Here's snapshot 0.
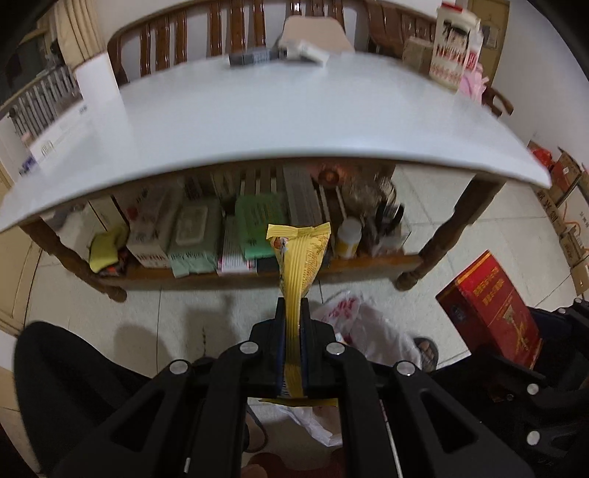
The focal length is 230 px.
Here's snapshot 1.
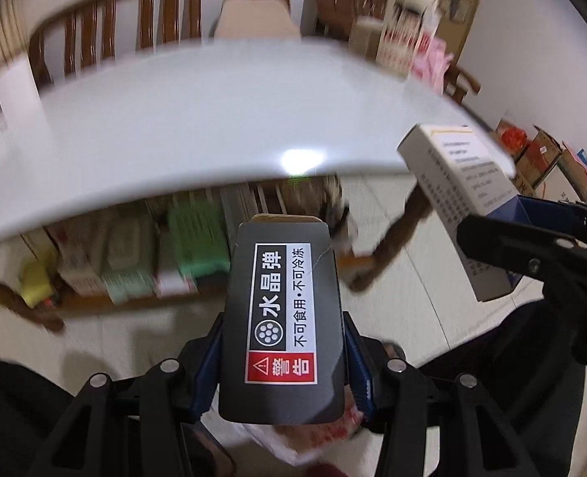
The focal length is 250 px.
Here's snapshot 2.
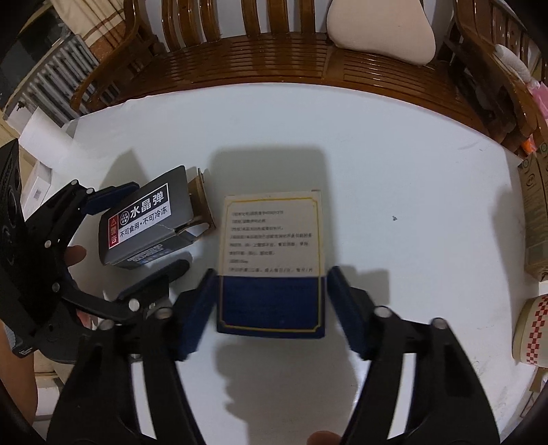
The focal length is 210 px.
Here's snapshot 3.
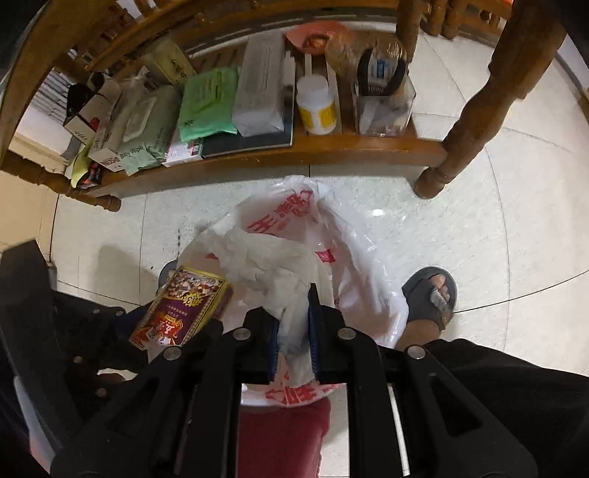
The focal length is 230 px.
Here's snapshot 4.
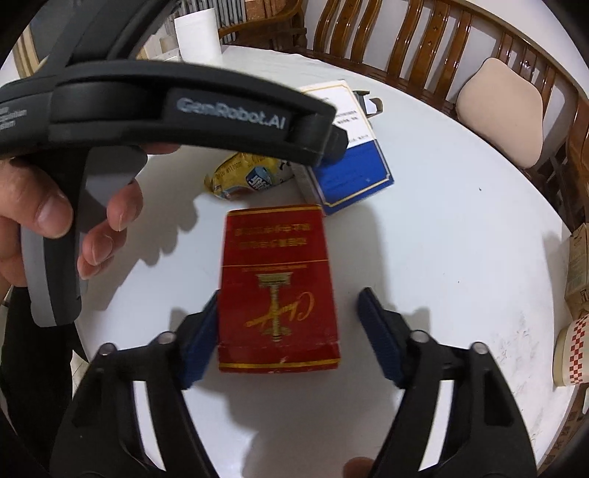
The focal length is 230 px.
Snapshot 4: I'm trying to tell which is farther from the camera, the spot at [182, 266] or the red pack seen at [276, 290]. spot at [182, 266]
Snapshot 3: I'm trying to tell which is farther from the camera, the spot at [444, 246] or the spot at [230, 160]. spot at [444, 246]
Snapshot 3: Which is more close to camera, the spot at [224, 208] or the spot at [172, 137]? spot at [172, 137]
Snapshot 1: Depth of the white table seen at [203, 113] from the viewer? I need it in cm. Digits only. 20
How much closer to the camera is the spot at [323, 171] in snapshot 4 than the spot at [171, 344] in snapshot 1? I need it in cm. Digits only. 41
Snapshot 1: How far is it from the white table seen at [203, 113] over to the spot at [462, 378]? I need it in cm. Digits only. 25
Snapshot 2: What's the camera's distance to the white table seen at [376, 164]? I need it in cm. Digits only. 15
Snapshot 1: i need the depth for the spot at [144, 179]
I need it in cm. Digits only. 15
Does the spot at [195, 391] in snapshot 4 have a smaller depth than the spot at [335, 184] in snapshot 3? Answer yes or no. Yes
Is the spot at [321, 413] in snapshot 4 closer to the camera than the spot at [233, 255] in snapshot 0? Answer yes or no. Yes
